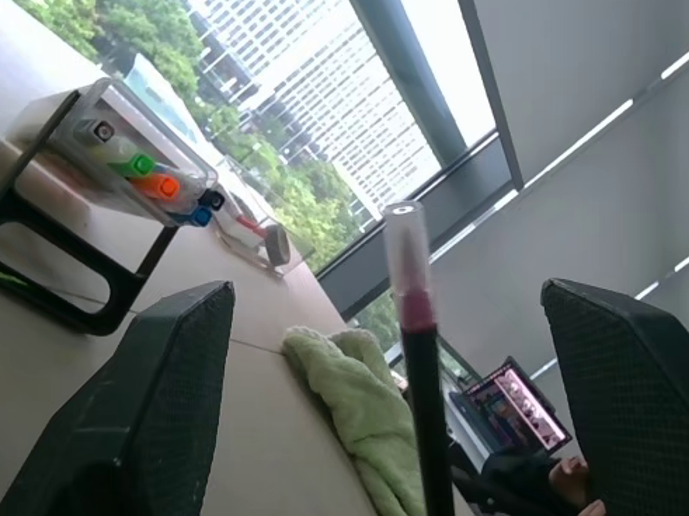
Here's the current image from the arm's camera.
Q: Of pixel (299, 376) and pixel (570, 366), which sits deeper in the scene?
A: It would be pixel (299, 376).
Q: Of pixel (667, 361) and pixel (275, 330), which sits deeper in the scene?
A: It would be pixel (275, 330).
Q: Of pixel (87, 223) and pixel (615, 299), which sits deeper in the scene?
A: It would be pixel (87, 223).
